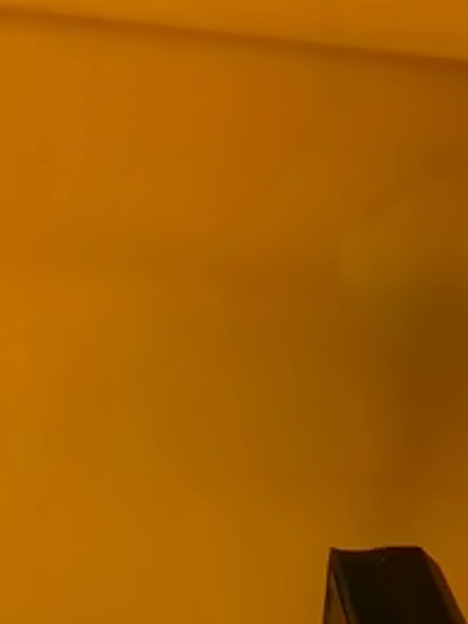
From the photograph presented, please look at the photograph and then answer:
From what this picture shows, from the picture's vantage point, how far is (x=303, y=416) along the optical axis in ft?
0.914

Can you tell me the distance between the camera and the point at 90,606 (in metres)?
0.304

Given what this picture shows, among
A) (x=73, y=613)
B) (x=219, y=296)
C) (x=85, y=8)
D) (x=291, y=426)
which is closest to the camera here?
(x=85, y=8)

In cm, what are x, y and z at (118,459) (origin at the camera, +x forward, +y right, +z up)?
(27.9, -3.3, -4.1)

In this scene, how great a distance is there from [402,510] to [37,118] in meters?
0.159

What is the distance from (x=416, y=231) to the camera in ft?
0.836

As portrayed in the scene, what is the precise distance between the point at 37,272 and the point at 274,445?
0.281 feet

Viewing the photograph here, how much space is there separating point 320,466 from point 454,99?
113 mm

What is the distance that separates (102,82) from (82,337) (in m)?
0.071

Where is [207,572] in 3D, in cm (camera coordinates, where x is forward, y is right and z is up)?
(30.2, -0.9, -7.7)

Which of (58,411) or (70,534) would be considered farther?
(70,534)

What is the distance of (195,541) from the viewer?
29.6 centimetres

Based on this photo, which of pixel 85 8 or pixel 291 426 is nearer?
pixel 85 8

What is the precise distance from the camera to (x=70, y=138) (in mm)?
232

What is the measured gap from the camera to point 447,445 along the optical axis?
0.289 metres

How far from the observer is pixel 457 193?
0.251 m

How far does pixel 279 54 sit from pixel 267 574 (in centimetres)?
16.0

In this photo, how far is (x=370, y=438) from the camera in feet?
0.934

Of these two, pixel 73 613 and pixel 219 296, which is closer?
pixel 219 296

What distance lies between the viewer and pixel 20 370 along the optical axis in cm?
26.2

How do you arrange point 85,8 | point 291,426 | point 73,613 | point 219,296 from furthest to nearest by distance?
point 73,613, point 291,426, point 219,296, point 85,8

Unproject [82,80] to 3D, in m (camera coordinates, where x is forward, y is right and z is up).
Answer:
(0.225, -0.037, 0.057)
